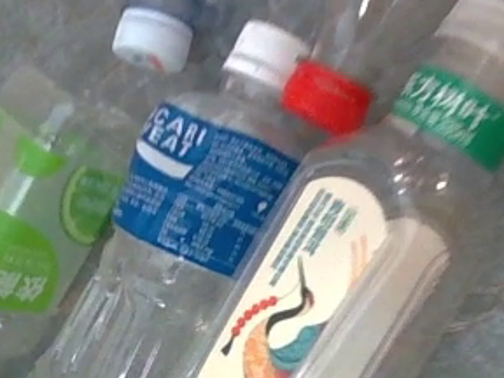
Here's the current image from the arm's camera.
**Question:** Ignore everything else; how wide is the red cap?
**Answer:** 0.019 m

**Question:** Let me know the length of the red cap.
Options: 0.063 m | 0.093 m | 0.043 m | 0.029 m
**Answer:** 0.029 m

